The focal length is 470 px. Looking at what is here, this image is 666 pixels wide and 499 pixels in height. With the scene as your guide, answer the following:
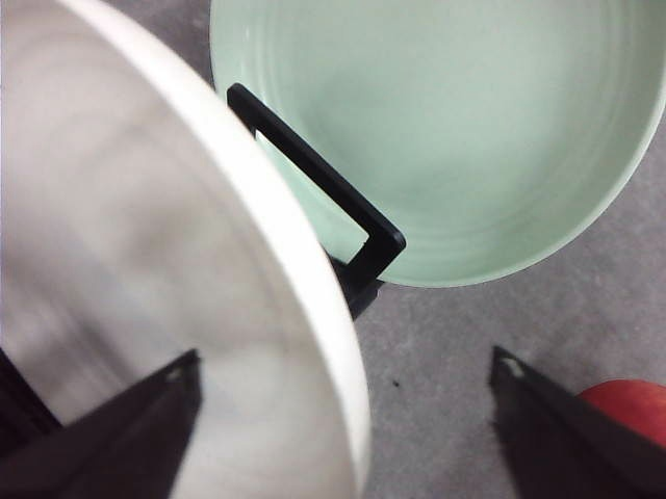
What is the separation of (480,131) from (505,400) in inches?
5.49

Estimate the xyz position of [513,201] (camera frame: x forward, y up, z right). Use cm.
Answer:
(21.5, 2.1, 7.6)

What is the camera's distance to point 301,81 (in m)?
0.247

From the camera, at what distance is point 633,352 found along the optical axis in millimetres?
291

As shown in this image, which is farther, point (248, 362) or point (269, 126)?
point (269, 126)

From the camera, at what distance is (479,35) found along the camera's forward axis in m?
0.204

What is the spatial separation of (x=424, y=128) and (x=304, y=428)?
151 mm

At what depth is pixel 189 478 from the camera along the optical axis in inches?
7.27

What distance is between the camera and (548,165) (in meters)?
0.203

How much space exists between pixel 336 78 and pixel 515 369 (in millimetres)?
178

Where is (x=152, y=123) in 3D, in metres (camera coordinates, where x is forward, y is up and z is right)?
(0.125, 0.033, -0.051)

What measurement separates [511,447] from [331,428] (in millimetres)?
47

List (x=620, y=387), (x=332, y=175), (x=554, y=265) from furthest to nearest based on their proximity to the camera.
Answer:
(x=554, y=265) → (x=620, y=387) → (x=332, y=175)

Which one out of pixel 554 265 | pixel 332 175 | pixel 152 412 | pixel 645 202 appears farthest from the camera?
pixel 645 202

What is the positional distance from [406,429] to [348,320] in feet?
0.597

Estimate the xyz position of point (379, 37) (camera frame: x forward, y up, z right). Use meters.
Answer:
(0.225, 0.100, 0.016)

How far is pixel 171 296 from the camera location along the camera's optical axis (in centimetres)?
16.2

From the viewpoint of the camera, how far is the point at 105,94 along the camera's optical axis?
12.8cm

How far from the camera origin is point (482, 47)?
205mm

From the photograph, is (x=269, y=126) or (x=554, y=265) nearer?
(x=269, y=126)

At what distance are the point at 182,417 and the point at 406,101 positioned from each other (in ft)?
0.578

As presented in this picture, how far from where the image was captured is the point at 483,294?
289mm
